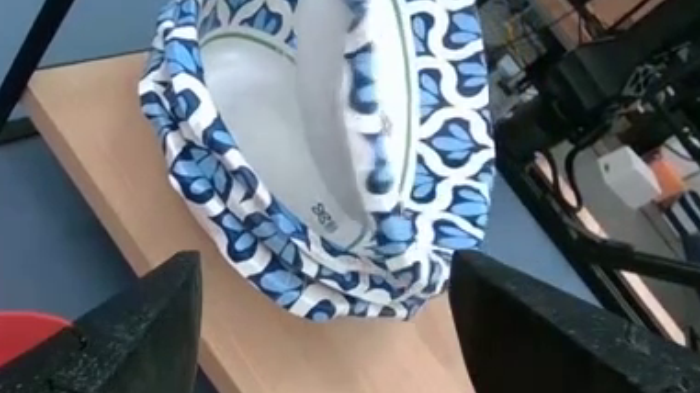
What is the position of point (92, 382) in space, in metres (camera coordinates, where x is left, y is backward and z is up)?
(0.026, -0.058, -0.019)

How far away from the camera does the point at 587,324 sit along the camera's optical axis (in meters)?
0.080

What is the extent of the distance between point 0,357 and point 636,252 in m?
0.665

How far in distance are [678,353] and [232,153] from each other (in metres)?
0.162

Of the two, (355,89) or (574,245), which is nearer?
(355,89)

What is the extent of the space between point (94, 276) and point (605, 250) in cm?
58.7

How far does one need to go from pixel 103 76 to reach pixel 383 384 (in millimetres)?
212

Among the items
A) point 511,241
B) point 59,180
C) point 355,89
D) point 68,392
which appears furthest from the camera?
point 511,241

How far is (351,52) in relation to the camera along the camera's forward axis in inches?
7.75

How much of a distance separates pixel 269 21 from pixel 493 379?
0.853 feet

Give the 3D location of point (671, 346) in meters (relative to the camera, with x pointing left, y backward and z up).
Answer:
(-0.037, -0.075, -0.017)

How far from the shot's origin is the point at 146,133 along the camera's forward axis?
0.286 metres

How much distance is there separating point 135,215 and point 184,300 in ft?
0.603

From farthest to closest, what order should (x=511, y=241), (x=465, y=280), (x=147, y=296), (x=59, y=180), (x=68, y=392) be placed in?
1. (x=511, y=241)
2. (x=59, y=180)
3. (x=465, y=280)
4. (x=147, y=296)
5. (x=68, y=392)

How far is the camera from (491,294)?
0.307 ft

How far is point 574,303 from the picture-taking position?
87 millimetres

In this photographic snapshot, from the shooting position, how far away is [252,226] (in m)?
0.215

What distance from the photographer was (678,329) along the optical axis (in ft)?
2.741

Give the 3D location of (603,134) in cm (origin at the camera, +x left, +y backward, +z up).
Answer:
(-26.9, -67.6, 6.7)

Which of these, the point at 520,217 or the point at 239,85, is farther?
the point at 520,217

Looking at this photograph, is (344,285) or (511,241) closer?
(344,285)

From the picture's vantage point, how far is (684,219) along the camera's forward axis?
12.998 feet

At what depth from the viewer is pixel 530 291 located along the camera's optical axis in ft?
0.297
